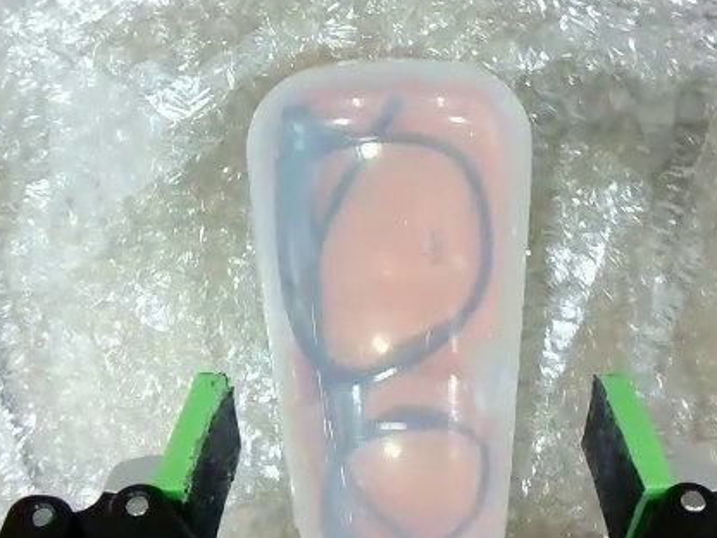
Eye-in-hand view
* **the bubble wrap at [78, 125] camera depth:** 144 millimeters
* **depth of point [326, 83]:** 127 millimeters
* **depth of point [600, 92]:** 131 millimeters
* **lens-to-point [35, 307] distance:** 163 millimeters
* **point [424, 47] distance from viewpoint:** 131 millimeters
